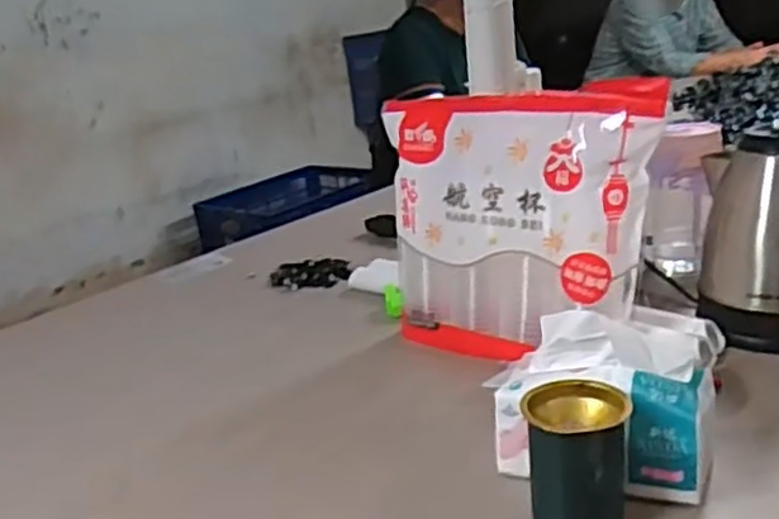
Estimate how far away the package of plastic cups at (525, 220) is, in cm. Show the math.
Edges: (382, 116), (666, 116)
Actual size ≈ 30.2 cm
Size in the image = 666 - 382 = 284 px
Focal length ≈ 840 px
Distance = focal length × actual size / size in the image = 840 × 30.2 / 284 = 89.3 cm
